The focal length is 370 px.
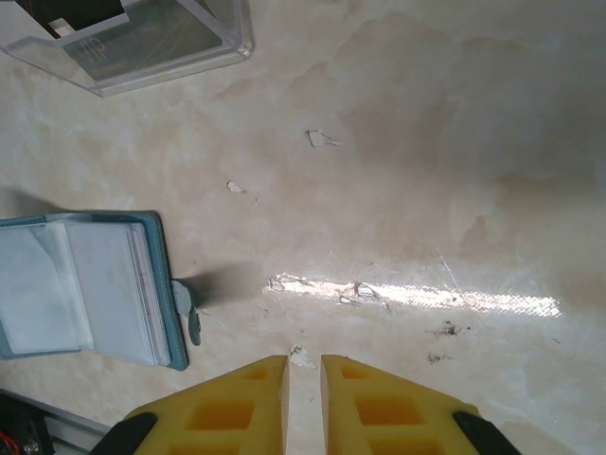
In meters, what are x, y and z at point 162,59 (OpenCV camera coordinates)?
(-0.069, -0.085, 0.182)

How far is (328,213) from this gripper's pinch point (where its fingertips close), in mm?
90

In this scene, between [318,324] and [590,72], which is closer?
[590,72]

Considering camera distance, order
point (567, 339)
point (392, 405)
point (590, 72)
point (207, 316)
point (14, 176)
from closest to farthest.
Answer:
point (392, 405), point (590, 72), point (567, 339), point (207, 316), point (14, 176)

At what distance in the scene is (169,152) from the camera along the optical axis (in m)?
0.201

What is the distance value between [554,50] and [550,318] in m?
0.097

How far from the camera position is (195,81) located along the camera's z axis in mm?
182

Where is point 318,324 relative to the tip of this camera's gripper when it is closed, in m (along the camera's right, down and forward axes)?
(0.007, 0.012, 0.097)

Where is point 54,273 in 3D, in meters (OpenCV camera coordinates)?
(-0.174, 0.029, 0.257)

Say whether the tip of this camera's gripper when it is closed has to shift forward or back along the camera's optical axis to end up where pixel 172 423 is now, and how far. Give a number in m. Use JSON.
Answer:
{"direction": "back", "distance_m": 0.033}

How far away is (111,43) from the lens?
0.167 meters

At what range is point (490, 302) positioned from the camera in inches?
5.99

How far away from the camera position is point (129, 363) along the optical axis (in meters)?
0.272

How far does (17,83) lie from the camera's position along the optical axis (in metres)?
0.238

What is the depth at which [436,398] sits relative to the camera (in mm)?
68

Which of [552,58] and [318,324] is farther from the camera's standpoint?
[318,324]

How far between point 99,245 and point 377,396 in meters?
0.212

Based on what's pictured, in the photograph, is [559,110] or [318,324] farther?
[318,324]

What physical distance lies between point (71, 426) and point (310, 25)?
39.0 centimetres

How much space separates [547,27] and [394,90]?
5.2 centimetres

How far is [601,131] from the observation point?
121mm

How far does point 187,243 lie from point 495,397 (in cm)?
17.3

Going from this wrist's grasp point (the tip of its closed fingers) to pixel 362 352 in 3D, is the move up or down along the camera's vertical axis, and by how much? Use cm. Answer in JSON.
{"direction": "down", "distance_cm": 2.4}

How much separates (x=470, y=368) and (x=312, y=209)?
99mm

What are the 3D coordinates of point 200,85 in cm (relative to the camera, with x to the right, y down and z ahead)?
(-5.0, -7.1, 18.1)

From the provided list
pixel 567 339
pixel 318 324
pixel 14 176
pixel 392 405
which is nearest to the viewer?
pixel 392 405

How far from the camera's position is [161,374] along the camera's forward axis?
25.9 cm
